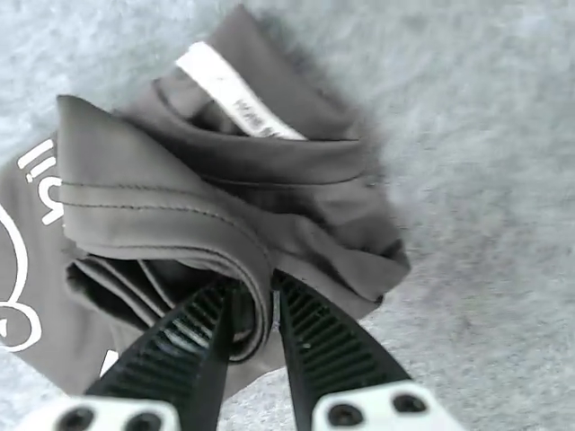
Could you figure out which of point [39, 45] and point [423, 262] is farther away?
point [423, 262]
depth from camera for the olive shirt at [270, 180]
15.6 cm
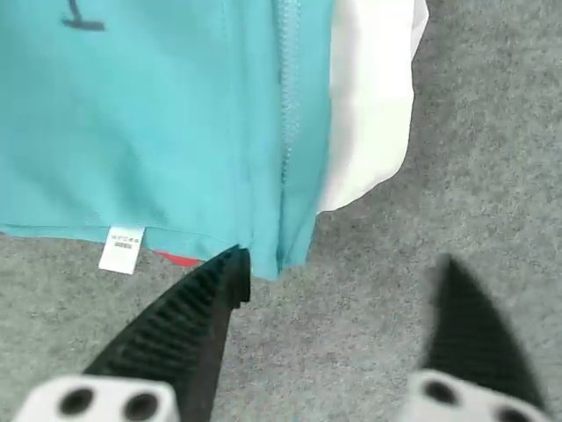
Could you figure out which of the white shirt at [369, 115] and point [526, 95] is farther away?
point [526, 95]
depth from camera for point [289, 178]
15.8 cm
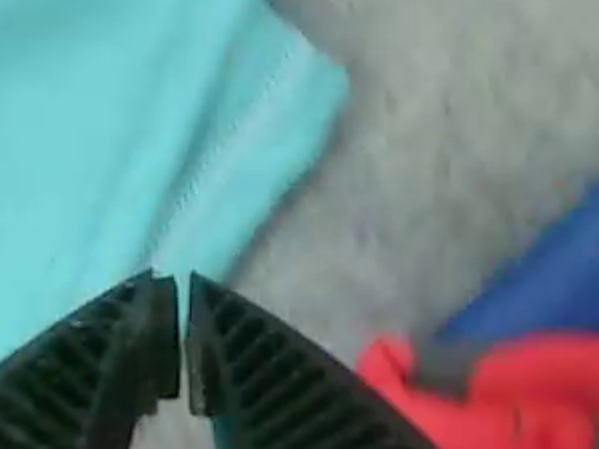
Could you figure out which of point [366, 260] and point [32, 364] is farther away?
point [366, 260]
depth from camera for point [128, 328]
11.9 cm
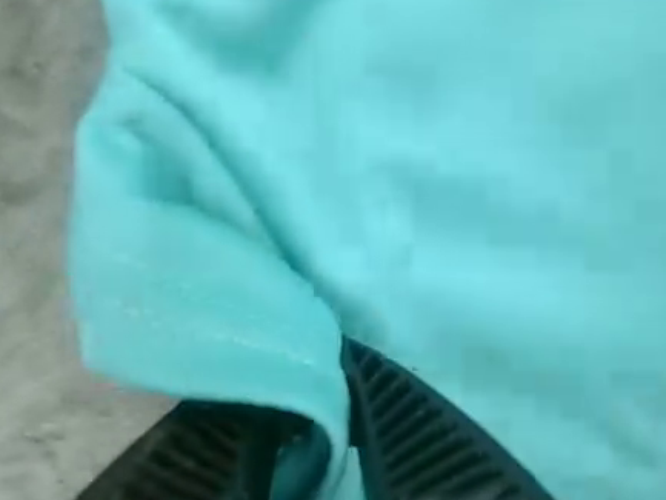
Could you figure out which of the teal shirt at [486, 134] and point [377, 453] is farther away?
the teal shirt at [486, 134]
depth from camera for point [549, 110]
12.2 cm
